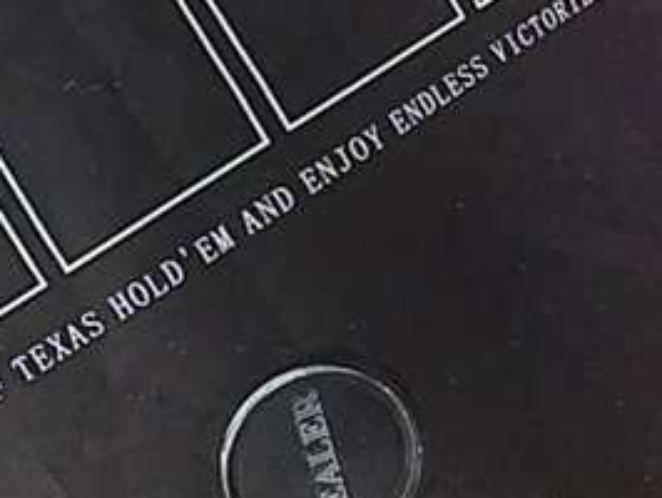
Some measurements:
From where this photo was taken, how far away is the spot at (x=329, y=389)?
25.1 cm.
Find the distance between the spot at (x=33, y=307) and the camera.
22.8 cm.
what is distance of the spot at (x=566, y=95) to the camera
27.7 cm.
I'm wondering how far the spot at (x=329, y=389) is from the spot at (x=441, y=459).
4.6 cm.
Please tell me the depth of the spot at (x=486, y=417) as seen from the camera.
27.0 cm.
How far back from the lens is the spot at (x=508, y=135)?
27.0 cm.
What is the distance between the camera and the spot at (x=486, y=51)?
26.7 cm.
